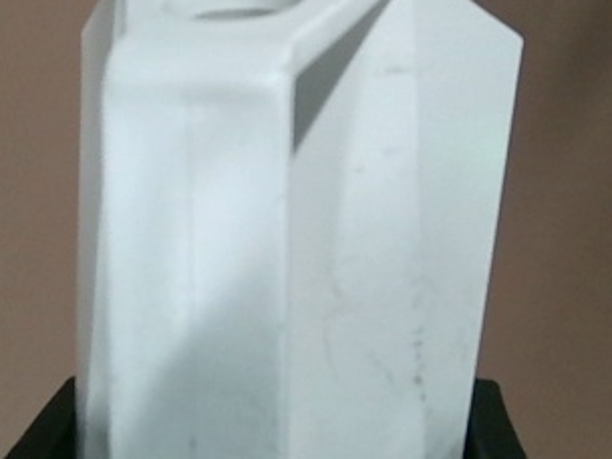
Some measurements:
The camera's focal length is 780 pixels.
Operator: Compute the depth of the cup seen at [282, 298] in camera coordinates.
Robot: 10.2cm
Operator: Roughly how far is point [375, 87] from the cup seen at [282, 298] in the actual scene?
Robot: 3.9cm
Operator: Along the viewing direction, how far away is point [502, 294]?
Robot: 49.7cm
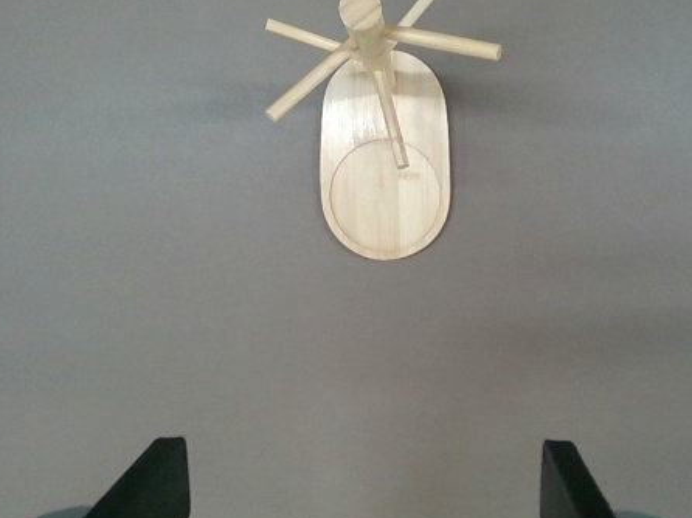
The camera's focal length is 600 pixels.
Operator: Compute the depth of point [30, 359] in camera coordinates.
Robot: 71.7cm
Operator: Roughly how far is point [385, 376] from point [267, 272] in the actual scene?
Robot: 17.5cm
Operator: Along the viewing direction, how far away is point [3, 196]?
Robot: 69.2cm
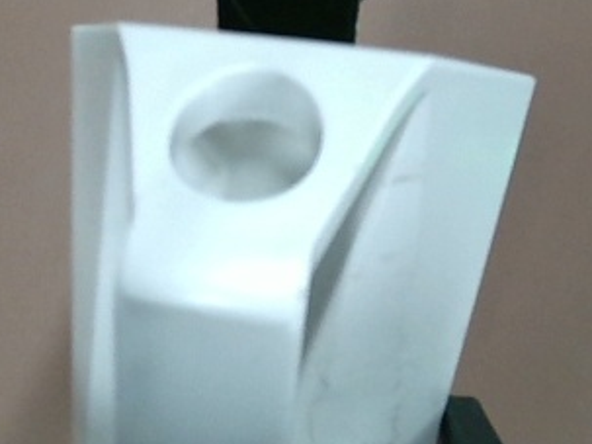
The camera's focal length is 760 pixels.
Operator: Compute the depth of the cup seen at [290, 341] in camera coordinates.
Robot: 10.3cm
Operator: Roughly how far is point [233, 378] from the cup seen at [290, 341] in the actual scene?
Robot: 1.0cm
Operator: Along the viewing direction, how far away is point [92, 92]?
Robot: 13.4cm
